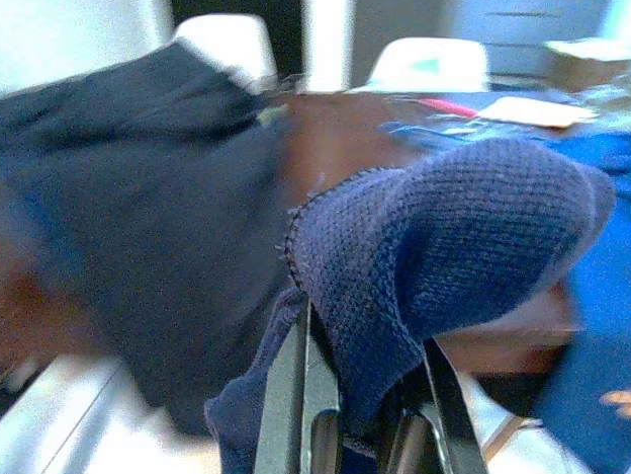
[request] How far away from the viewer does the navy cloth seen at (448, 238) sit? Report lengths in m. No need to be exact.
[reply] 0.06 m
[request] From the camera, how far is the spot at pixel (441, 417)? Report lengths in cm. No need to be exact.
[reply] 6 cm
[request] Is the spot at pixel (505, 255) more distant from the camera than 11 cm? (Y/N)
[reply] N
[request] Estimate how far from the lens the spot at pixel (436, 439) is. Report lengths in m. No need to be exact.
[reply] 0.06 m
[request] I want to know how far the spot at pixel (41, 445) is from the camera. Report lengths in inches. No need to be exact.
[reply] 40 in
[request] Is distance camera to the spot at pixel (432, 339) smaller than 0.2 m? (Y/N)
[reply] Y
